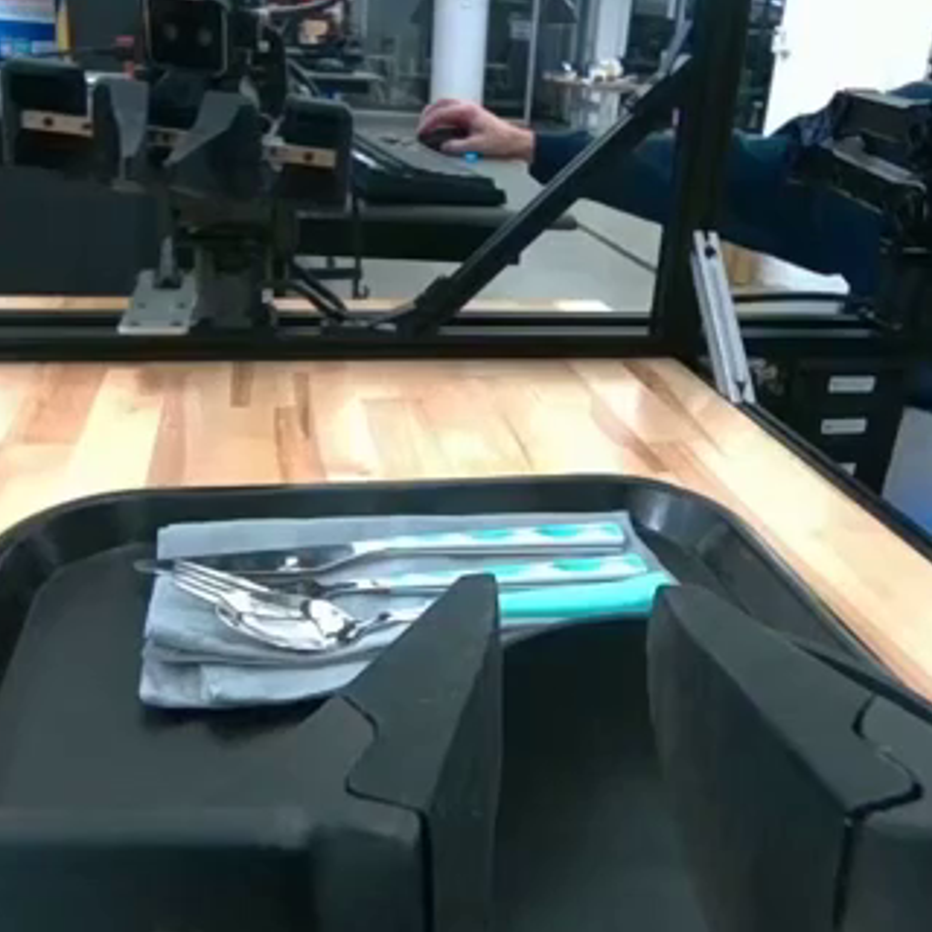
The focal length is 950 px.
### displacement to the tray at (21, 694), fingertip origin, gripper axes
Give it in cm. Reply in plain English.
18.9 centimeters left, 15.2 centimeters down and 20.4 centimeters forward in the gripper frame.

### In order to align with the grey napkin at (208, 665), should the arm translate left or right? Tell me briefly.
I'm going with left.

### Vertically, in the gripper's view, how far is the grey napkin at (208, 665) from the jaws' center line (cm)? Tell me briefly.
The grey napkin at (208, 665) is 14.4 centimeters down.

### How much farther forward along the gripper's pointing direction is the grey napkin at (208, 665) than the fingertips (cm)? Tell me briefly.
Still 21.3 centimeters.

